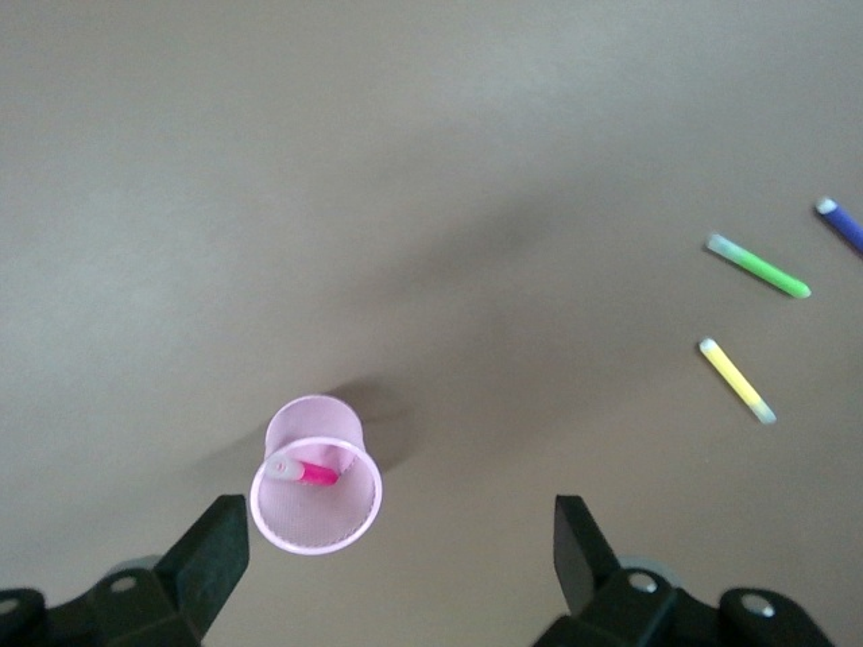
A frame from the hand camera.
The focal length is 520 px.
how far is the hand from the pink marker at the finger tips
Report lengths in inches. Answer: approx. 8.2 inches
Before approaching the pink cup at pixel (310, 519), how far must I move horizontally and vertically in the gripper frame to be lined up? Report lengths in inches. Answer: left by 3.4 inches, then down by 4.2 inches
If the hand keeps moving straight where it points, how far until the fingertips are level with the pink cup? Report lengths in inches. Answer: approx. 9.1 inches
